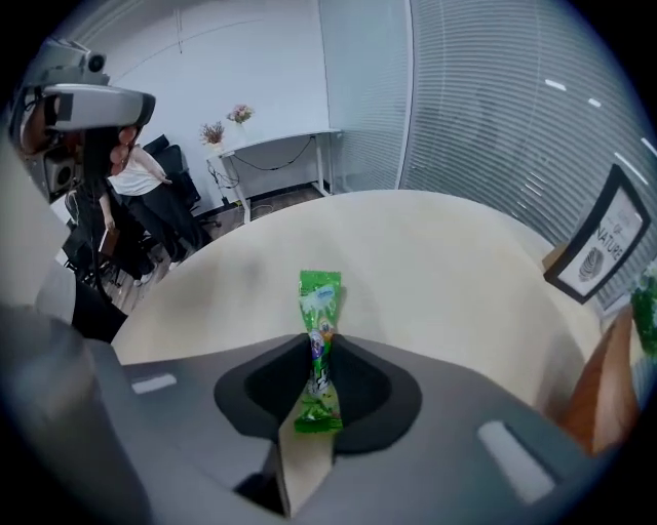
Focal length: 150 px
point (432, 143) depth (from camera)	53.5 cm
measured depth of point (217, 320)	12.5 cm
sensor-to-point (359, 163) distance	113.4 cm
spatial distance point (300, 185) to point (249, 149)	75.6 cm
